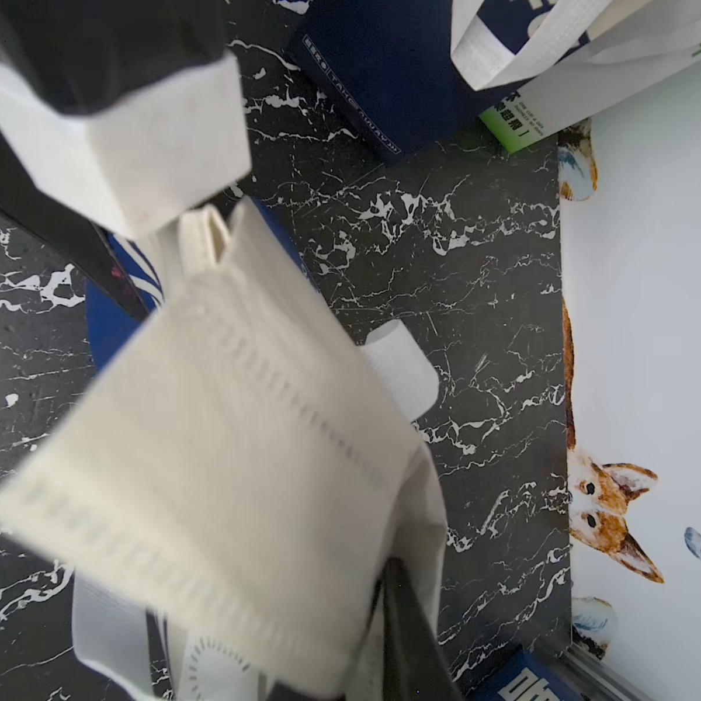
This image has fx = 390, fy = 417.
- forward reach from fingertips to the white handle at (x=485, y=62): 192 mm
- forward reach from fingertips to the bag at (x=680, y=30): 266 mm
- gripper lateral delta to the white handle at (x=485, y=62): 62 mm to the right
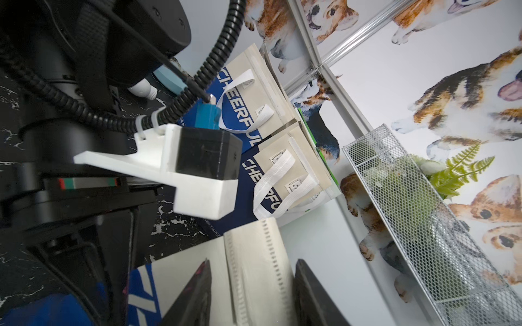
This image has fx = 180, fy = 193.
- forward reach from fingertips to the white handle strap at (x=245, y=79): 378 mm
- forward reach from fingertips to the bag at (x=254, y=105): 362 mm
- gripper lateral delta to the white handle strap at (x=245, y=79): 21 mm to the left
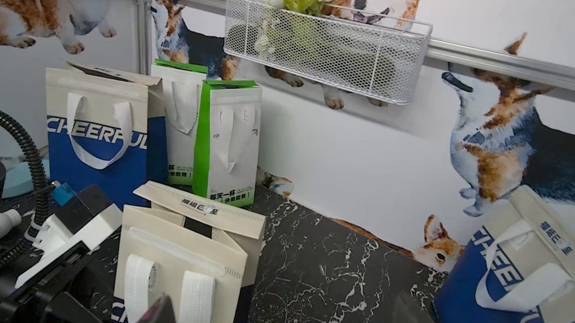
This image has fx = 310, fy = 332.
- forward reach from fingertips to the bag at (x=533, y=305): 188 mm
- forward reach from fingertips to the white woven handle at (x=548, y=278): 200 mm
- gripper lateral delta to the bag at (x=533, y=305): 298 mm to the right
